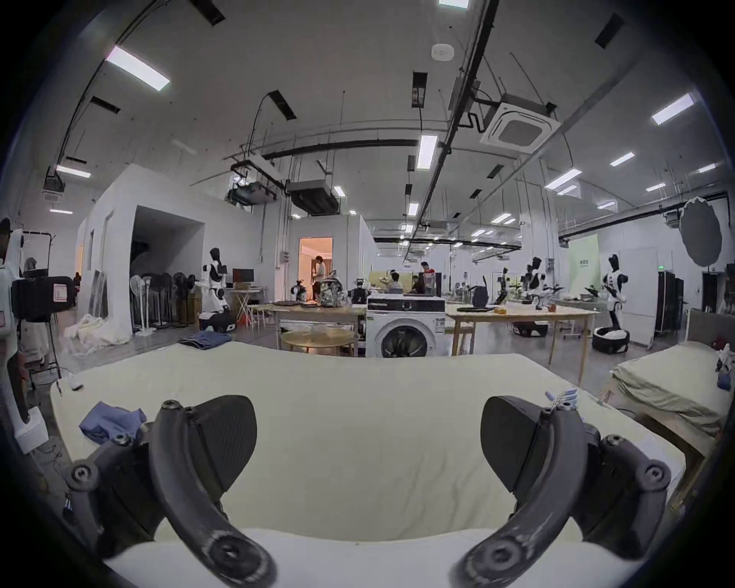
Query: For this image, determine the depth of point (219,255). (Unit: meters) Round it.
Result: 3.4 meters.
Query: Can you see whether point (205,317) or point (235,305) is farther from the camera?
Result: Point (235,305).
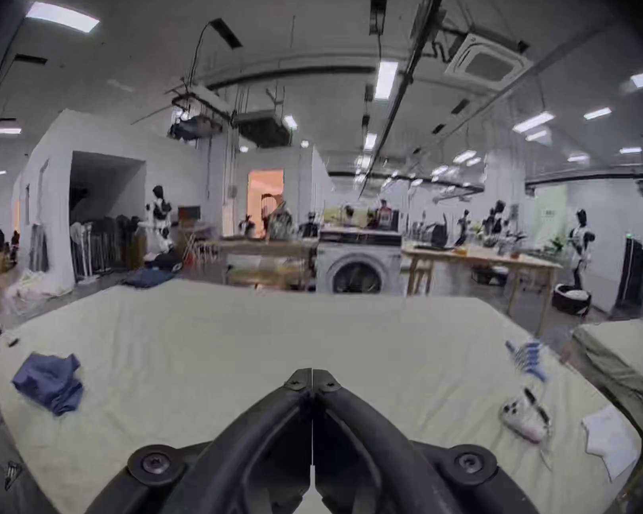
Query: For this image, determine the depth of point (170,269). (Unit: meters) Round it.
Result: 3.3 meters.
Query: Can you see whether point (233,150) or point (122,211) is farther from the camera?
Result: Point (233,150).
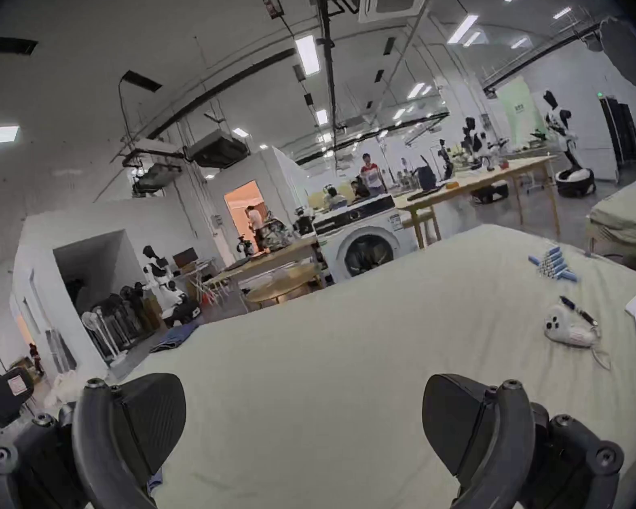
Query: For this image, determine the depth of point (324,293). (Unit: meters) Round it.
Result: 1.1 meters.
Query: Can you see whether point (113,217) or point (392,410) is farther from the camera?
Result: Point (113,217).
